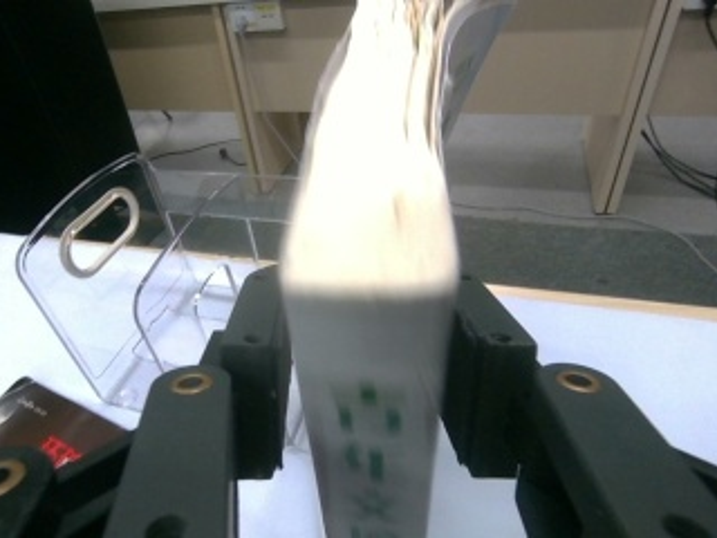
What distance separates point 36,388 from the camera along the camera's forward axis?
0.36m

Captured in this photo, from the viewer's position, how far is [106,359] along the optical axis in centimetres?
36.4

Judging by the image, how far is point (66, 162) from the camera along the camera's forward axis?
142.5cm

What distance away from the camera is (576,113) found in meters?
1.44

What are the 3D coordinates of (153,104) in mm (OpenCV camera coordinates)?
(-742, -596, 1696)

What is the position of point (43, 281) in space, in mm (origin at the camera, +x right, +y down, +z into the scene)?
(-204, 8, 297)

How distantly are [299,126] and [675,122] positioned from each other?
1466mm

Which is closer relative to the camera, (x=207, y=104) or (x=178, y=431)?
(x=178, y=431)

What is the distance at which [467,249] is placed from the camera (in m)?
1.52

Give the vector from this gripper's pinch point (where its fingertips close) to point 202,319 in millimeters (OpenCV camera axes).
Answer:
(-134, 37, 299)

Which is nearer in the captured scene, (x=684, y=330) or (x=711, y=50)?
(x=684, y=330)

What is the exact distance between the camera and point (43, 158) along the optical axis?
4.685ft

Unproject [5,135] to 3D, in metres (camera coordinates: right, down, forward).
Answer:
(-1.040, -0.394, 1.337)

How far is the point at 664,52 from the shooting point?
4.182 feet

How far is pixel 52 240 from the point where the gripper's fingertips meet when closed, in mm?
275

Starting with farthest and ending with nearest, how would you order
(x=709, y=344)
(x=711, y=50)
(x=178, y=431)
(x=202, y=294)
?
1. (x=711, y=50)
2. (x=202, y=294)
3. (x=709, y=344)
4. (x=178, y=431)

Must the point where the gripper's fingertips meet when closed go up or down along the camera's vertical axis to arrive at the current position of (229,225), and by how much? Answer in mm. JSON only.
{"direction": "up", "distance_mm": 43}

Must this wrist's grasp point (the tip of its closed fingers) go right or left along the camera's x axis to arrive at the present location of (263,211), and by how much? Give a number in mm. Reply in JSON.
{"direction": "left", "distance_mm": 73}

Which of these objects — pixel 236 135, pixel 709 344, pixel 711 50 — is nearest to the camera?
pixel 709 344

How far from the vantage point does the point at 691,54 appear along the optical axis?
1.27 metres

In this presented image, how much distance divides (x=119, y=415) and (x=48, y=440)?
0.05 m

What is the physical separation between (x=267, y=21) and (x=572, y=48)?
842mm

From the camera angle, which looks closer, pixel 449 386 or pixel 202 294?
pixel 449 386

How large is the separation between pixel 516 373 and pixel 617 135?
159.4 centimetres

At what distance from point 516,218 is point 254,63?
97.6cm

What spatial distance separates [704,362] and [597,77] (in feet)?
4.01

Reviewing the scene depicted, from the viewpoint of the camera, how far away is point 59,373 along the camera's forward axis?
0.38 metres
